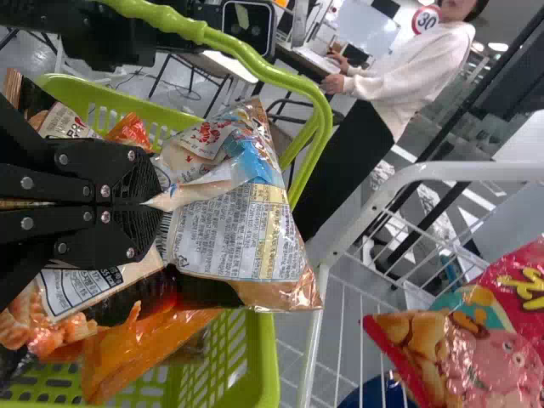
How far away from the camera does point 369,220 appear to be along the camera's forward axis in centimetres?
36.9

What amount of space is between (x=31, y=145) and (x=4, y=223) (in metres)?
0.03

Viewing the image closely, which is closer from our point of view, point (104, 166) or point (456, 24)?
point (104, 166)

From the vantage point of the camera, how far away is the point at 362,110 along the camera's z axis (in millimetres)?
1658

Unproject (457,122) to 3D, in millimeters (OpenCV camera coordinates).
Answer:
(1102, -481, 2015)

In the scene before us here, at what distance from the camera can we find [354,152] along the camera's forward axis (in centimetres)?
179.8

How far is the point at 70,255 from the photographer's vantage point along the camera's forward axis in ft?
0.38

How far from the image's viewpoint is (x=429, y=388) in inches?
11.82

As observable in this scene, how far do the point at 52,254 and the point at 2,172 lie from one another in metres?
0.03

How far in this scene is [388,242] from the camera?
266.7 centimetres

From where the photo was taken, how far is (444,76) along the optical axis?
1.49 meters

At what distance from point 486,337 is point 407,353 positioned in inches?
2.80

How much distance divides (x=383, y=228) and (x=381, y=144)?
4.388ft

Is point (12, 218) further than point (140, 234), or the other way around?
point (140, 234)

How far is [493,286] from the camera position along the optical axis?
33.2 cm

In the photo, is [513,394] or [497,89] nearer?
[513,394]

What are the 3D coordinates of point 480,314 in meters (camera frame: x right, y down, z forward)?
(0.193, 0.106, 0.312)

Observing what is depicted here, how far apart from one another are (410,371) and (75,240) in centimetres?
32.0

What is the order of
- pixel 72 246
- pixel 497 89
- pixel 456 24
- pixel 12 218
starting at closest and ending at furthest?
pixel 12 218 → pixel 72 246 → pixel 456 24 → pixel 497 89

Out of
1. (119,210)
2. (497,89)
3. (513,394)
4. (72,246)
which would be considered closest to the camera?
(72,246)

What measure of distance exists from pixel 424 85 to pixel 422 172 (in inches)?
53.98

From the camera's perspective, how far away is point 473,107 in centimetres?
188.8

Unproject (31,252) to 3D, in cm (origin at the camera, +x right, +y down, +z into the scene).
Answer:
(-7.8, 1.6, 10.5)
